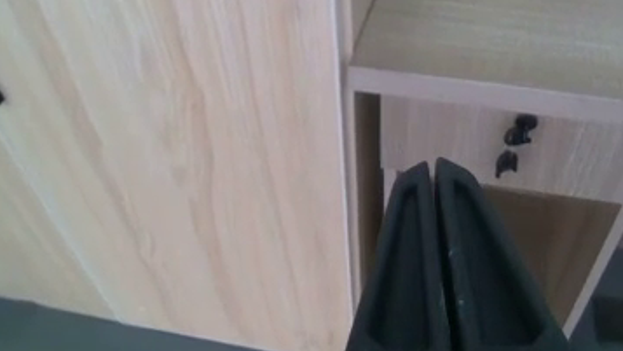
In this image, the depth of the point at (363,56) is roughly 49.0 cm.
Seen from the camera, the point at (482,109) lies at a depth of 48.2 cm.
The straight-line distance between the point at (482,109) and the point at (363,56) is 10.9 cm.
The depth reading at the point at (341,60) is 48.7 cm.
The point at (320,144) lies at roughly 55.1 cm from the camera.
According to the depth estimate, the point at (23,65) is 58.5 cm from the camera.
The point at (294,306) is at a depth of 77.6 cm.
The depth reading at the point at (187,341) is 97.2 cm.
